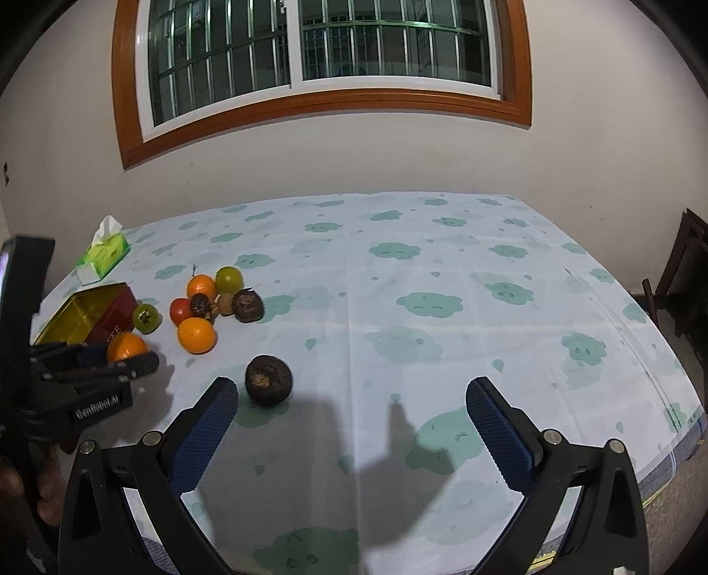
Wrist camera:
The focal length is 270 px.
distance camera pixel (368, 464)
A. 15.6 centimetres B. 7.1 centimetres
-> A. 15.6 centimetres
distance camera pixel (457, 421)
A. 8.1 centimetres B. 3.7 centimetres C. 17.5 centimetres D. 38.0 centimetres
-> C. 17.5 centimetres
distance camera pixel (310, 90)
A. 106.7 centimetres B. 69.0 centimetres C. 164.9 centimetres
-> B. 69.0 centimetres
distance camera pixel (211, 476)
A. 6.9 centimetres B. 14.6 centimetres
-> B. 14.6 centimetres
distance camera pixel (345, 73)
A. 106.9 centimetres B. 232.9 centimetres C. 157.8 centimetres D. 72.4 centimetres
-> D. 72.4 centimetres
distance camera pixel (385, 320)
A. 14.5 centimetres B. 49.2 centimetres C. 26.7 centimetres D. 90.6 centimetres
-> C. 26.7 centimetres
